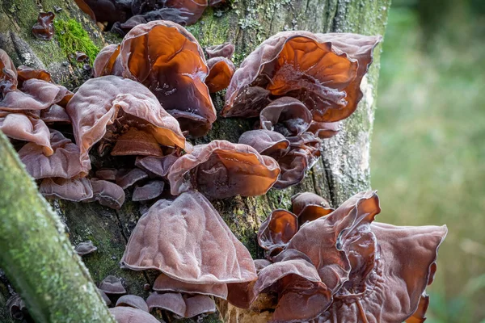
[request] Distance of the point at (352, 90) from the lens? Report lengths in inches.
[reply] 14.5
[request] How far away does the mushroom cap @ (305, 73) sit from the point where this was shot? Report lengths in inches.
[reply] 14.1
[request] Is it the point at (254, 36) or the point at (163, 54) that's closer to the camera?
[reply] point at (163, 54)
